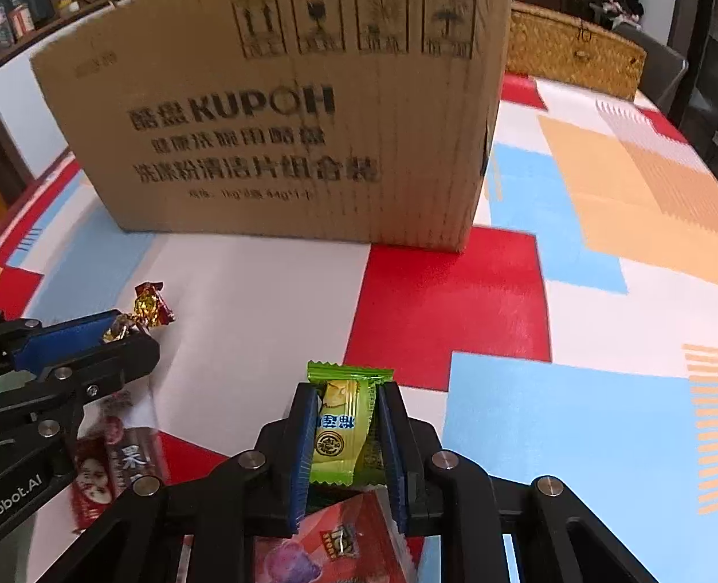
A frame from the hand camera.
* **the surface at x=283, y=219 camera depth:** 18 cm
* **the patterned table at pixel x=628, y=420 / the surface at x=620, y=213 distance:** 16 cm
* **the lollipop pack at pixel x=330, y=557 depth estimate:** 9 cm
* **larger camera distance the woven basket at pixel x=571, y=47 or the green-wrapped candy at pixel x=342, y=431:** the woven basket
